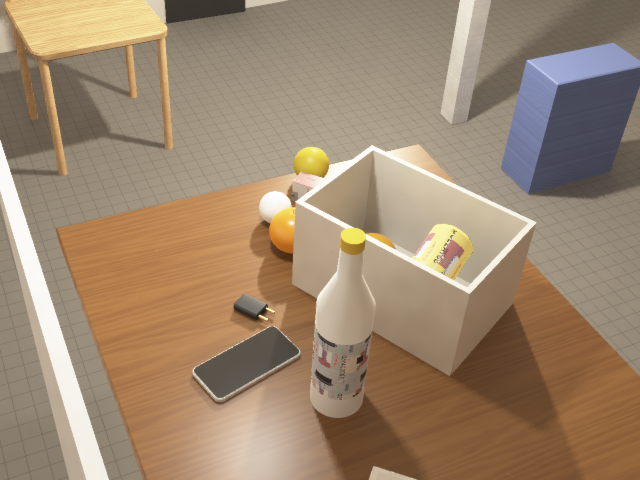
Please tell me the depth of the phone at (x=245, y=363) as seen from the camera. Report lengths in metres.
1.2 metres

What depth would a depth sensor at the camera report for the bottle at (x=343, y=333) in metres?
1.0 metres

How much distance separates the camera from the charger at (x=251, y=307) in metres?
1.3 metres

